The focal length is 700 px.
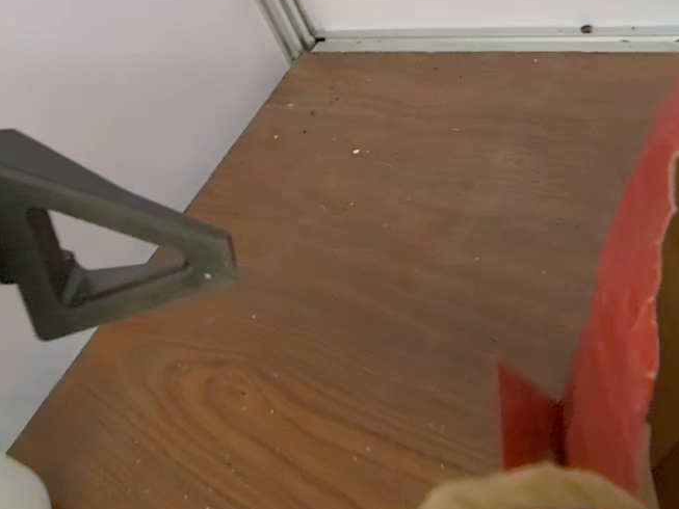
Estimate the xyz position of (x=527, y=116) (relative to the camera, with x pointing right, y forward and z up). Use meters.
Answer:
(0.157, 0.615, 0.113)

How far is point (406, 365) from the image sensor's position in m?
0.509

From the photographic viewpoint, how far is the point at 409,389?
19.54 inches

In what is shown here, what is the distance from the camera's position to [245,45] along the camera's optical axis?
32.01 inches

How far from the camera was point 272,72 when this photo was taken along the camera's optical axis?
0.851 metres

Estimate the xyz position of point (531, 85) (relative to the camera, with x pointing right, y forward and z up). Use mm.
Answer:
(168, 639, 143)

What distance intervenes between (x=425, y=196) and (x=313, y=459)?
22.3 cm

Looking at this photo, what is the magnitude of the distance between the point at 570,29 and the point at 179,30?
394 mm

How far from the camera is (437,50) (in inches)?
28.61

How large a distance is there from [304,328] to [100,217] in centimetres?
37.1

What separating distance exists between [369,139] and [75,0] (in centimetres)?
31.8

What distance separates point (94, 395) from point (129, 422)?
54mm

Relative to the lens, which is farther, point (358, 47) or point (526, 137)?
point (358, 47)

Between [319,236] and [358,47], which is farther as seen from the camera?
[358,47]

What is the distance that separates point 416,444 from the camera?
0.470 meters

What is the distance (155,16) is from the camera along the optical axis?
0.711m

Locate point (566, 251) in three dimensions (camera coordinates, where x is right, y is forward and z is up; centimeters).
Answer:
(15.3, 51.9, 0.6)

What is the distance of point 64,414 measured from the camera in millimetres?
595

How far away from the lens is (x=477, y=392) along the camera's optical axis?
47.8 cm

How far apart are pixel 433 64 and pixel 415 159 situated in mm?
135
